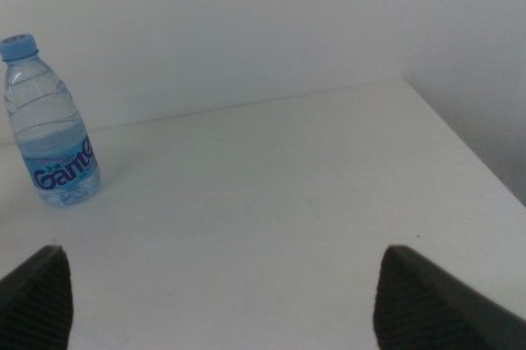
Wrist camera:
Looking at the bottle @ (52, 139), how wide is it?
0.061 metres
